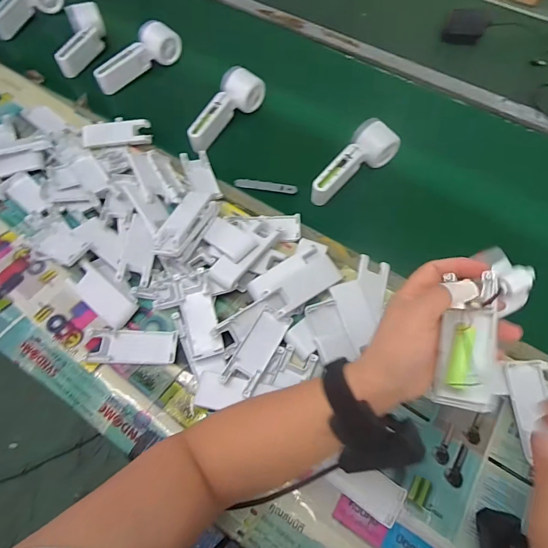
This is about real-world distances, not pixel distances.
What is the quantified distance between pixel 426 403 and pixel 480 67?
69.6 cm

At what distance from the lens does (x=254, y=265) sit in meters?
0.476

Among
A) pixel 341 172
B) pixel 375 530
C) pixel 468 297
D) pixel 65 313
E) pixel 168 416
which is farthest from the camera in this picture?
pixel 341 172

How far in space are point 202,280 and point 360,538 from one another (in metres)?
0.315

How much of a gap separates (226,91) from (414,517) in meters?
0.632

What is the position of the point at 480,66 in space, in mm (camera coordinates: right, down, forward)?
(416, -418, 752)

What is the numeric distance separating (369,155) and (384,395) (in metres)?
0.398

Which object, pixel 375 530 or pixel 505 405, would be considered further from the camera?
pixel 505 405

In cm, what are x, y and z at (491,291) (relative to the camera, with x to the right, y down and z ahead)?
(17.1, 1.3, 29.3)

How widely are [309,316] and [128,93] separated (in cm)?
57.7

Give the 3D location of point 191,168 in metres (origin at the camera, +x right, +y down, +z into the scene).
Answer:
(-0.125, -0.161, 0.570)

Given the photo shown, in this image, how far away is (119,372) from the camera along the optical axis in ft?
1.408

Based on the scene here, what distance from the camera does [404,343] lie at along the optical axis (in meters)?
0.275

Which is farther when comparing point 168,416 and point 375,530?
point 168,416

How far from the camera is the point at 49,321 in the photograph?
1.489 feet

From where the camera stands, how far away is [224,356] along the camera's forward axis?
434 millimetres

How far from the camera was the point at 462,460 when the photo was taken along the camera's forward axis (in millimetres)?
401

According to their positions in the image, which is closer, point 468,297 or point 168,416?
point 468,297

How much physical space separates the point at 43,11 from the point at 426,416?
1.017m

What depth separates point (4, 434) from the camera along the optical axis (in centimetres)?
127.8

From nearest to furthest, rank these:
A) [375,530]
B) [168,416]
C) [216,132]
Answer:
1. [375,530]
2. [168,416]
3. [216,132]

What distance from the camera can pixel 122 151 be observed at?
0.573 meters

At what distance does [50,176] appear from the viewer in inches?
21.39
